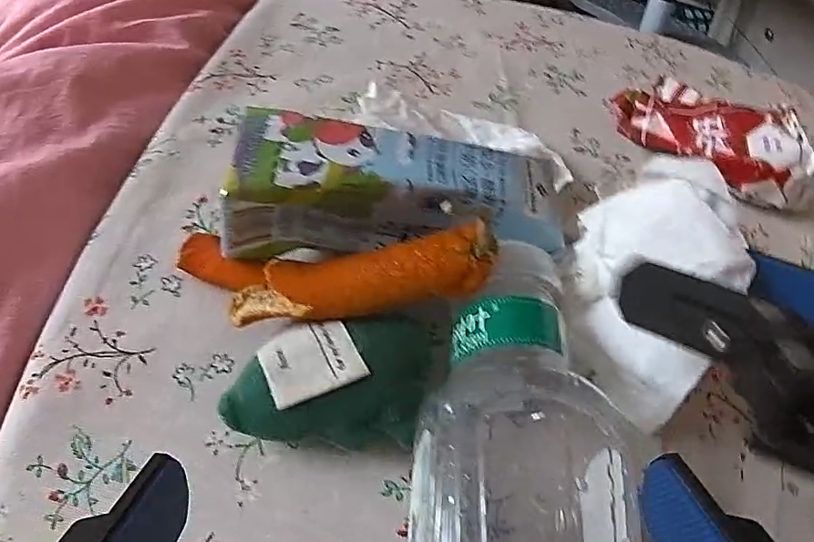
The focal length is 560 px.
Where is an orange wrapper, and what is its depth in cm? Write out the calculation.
Location: (451, 262)
Edges: (231, 306), (494, 253)
Size in pixels = sqrt((494 - 231)**2 + (306 - 253)**2) = 268 px
Actual size ~ 9.4 cm
Depth = focal length * actual size / size in pixels = 560 * 9.4 / 268 = 19.6 cm
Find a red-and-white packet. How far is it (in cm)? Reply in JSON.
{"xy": [760, 151], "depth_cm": 27.7}
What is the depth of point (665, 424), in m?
0.200
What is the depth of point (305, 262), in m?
0.193
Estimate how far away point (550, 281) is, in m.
0.191
